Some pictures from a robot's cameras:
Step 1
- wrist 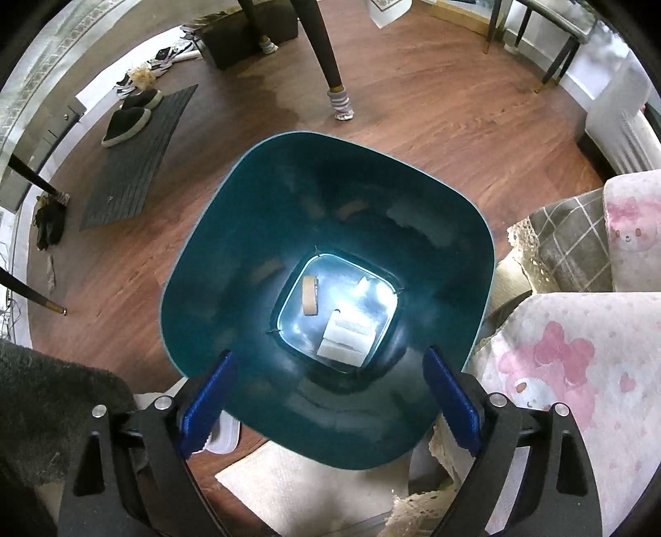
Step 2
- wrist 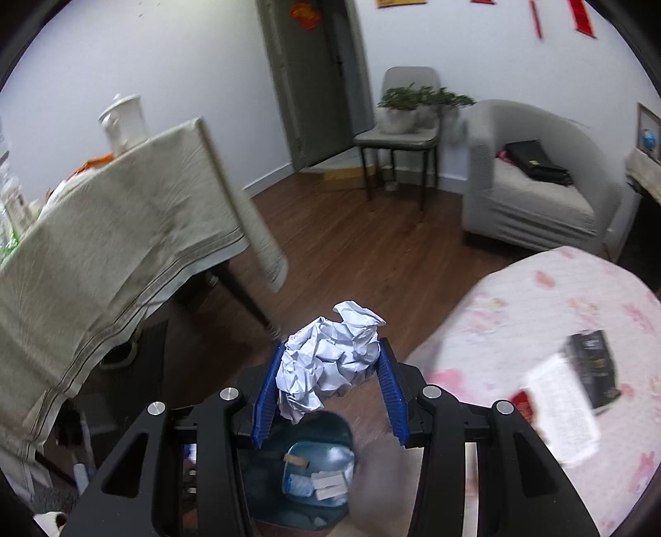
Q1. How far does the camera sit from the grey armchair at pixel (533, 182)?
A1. It's about 72.0 centimetres away.

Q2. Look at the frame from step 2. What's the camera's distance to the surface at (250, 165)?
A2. 179.7 centimetres or so.

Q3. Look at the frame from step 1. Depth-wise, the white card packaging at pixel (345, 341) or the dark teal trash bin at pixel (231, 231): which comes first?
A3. The nearer one is the dark teal trash bin.

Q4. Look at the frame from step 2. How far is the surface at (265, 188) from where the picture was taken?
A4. 201.0 centimetres, roughly.

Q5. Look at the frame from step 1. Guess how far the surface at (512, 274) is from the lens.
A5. About 41.7 centimetres.

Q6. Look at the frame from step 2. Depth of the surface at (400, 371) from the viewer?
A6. It's roughly 9.1 centimetres from the lens.

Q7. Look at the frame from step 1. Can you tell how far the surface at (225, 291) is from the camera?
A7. Maybe 26.1 centimetres.

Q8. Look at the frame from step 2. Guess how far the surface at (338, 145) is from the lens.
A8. It's about 242.9 centimetres away.

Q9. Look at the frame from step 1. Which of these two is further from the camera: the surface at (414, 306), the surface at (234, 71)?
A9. The surface at (234, 71) is the more distant one.

